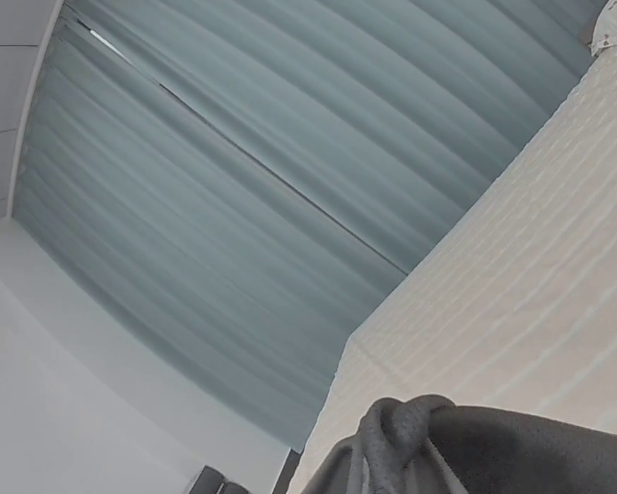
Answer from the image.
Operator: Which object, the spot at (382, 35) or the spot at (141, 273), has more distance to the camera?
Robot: Checking the spot at (382, 35) against the spot at (141, 273), the farther from the camera turns out to be the spot at (141, 273).
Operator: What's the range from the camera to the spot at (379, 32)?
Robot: The z-distance from the camera to the spot at (379, 32) is 1.38 meters.
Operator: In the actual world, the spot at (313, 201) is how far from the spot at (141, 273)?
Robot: As the crow flies, the spot at (313, 201) to the spot at (141, 273) is 1.29 meters.
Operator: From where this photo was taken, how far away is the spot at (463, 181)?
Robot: In camera coordinates, the spot at (463, 181) has a depth of 1.49 meters.
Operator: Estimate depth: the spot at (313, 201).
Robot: The distance from the camera to the spot at (313, 201) is 1.75 meters.
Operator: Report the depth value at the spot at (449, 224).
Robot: Seen from the camera, the spot at (449, 224) lies at a depth of 1.58 meters.
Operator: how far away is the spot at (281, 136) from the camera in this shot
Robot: The camera is separated from the spot at (281, 136) by 1.68 meters.
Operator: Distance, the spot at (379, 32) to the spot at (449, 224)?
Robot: Going straight from the spot at (379, 32) to the spot at (449, 224) covers 0.90 meters.
